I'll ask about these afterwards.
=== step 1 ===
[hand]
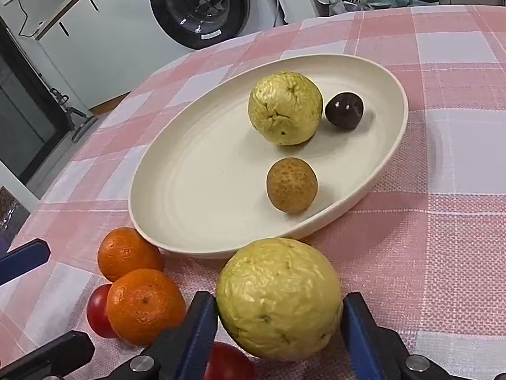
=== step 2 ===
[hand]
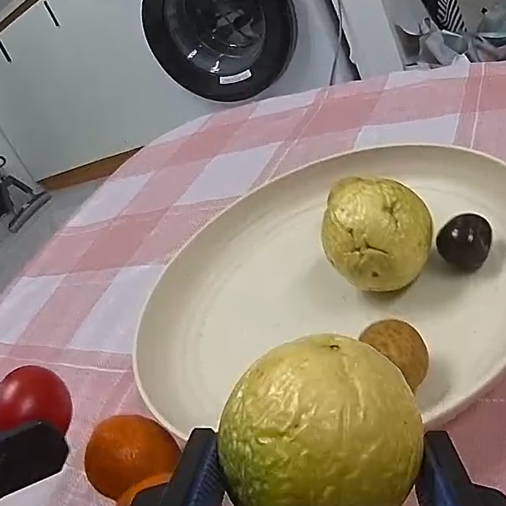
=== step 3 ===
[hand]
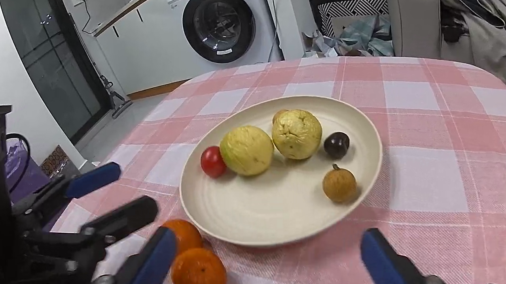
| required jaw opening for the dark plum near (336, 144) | 1.0 inches |
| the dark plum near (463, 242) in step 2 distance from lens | 8.2 inches |
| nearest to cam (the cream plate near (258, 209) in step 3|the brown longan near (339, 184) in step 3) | the brown longan |
